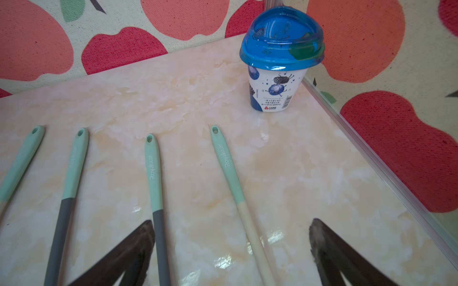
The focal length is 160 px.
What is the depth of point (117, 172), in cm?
22.6
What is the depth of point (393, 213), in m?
0.19
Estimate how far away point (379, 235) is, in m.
0.18
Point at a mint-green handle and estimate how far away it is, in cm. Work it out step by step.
Location: (220, 145)
Endpoints: (213, 125), (240, 202)
Span in pixels = √((240 - 213)² + (202 - 125)²) = 82 px
True span ≈ 11.4 cm
Depth = focal length × true span / span in pixels = 160 × 11.4 / 82 = 22.2 cm
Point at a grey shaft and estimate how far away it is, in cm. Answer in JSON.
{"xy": [51, 277], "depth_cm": 16.0}
